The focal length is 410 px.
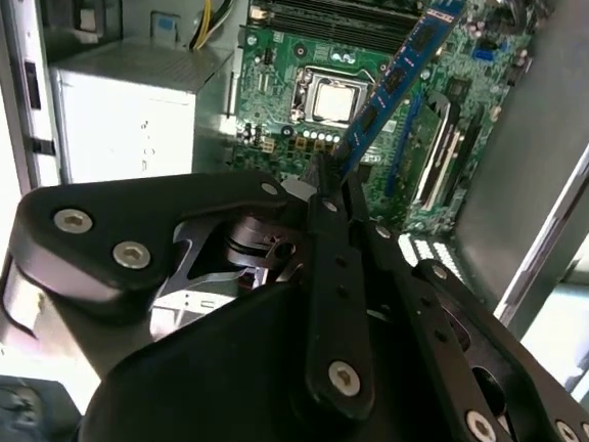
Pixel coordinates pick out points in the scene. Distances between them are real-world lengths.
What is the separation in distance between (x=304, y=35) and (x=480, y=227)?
0.788ft

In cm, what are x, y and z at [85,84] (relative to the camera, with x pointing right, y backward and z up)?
(-11.9, -22.8, 7.8)

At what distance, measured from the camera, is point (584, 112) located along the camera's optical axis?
0.27 m

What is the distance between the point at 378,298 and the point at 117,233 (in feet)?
0.21

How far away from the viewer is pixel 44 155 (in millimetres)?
242

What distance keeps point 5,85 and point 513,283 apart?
34.0 cm

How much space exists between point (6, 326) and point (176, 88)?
0.18 meters

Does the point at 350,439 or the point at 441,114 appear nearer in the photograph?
the point at 350,439

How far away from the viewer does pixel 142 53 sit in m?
0.29

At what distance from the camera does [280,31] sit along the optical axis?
0.34 meters

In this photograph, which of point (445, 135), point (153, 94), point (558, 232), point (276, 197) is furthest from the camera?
point (445, 135)

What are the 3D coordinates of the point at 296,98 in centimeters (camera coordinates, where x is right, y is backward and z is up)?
(0.1, -36.6, 11.1)

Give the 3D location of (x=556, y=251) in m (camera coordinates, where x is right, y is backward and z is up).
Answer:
(0.175, -0.266, -0.020)

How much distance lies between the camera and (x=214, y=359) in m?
0.07

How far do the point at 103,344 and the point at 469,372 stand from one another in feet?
0.23

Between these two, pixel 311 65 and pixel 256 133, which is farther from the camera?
pixel 256 133

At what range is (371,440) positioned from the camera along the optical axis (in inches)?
2.61

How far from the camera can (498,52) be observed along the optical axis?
0.34 meters

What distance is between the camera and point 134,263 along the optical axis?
74 millimetres

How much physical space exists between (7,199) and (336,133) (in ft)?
0.87

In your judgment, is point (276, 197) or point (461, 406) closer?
point (461, 406)

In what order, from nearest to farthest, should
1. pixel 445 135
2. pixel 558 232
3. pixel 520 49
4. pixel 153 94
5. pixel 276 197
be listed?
1. pixel 276 197
2. pixel 153 94
3. pixel 558 232
4. pixel 445 135
5. pixel 520 49

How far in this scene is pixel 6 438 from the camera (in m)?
2.20
